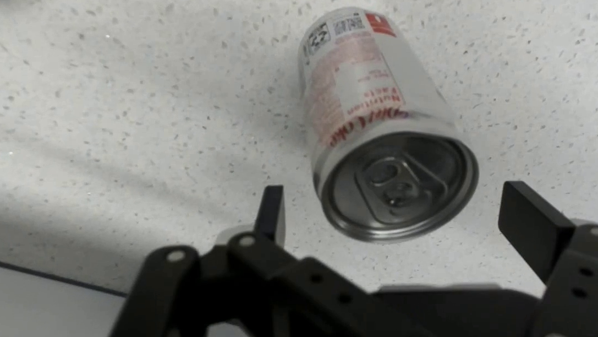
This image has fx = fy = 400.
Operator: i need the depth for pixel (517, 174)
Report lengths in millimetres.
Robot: 280 millimetres
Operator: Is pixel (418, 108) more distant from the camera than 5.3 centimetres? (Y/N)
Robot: Y
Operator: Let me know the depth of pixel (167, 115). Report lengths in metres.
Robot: 0.231 metres
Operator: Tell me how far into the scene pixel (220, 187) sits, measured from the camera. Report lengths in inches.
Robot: 10.6 inches
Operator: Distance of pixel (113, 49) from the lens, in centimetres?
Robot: 20.4 centimetres
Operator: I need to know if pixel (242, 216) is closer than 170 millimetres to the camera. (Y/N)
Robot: N
